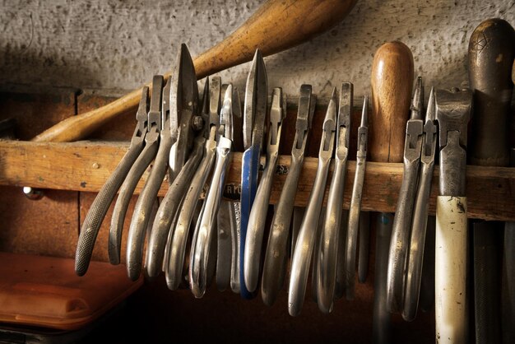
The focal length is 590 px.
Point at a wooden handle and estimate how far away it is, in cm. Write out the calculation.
Position in the image: (491, 90)
Endpoints: (488, 165), (493, 18)
Span in pixels = √((493 - 488)² + (165 - 18)²) = 147 px
Physical span ≈ 11.1 cm
Distance from the camera = focal length × physical span / span in pixels = 590 × 11.1 / 147 = 44.6 cm
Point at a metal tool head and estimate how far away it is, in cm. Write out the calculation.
Position in the image: (255, 103)
Endpoints: (252, 145), (258, 49)
Span in pixels = √((258 - 252)² + (145 - 49)²) = 96 px
Physical span ≈ 7.5 cm
Distance from the camera = focal length × physical span / span in pixels = 590 × 7.5 / 96 = 46.1 cm
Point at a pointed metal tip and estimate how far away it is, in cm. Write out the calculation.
Position in the image: (430, 107)
Endpoints: (428, 121), (433, 87)
Span in pixels = √((433 - 428)² + (121 - 87)²) = 34 px
Physical span ≈ 2.6 cm
Distance from the camera = focal length × physical span / span in pixels = 590 × 2.6 / 34 = 45.1 cm
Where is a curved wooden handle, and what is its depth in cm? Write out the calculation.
Position in the image: (390, 101)
Endpoints: (385, 161), (395, 41)
Span in pixels = √((395 - 385)² + (161 - 41)²) = 120 px
Physical span ≈ 9.4 cm
Distance from the camera = focal length × physical span / span in pixels = 590 × 9.4 / 120 = 46.2 cm
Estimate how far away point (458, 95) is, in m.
0.430
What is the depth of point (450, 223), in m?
0.410
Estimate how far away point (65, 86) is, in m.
0.605
